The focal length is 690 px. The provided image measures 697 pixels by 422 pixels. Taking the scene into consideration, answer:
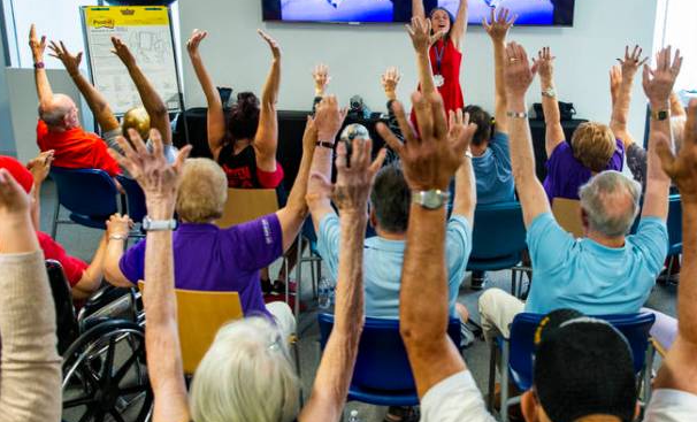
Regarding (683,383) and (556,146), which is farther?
(556,146)

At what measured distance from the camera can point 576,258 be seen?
249 cm

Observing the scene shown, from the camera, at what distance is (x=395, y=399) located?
2.57m

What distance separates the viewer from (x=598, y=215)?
242 centimetres

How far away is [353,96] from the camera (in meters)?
7.34

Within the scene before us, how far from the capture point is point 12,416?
4.66 feet

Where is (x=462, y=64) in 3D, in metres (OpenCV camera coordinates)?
(1.20, -1.51, 7.10)

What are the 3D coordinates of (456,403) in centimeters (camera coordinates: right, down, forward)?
(21, 37, 128)

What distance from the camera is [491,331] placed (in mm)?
3109

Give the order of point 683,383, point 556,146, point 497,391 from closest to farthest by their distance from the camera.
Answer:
point 683,383
point 497,391
point 556,146

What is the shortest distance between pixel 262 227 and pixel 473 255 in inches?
62.2

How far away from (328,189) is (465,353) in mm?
1752

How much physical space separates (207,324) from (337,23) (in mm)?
5113

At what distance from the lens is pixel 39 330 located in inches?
57.1

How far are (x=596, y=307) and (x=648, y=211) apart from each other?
424 mm

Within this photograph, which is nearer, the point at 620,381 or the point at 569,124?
the point at 620,381

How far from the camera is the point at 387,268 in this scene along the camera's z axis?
2.61 m

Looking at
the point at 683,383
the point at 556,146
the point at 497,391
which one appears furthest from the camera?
the point at 556,146

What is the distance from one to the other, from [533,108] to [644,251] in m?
4.87

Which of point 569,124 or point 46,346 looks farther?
point 569,124

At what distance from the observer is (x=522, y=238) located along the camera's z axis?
3.89 metres

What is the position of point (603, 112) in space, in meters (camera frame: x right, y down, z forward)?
(2.67, -1.04, 7.01)

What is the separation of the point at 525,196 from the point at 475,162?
4.86ft
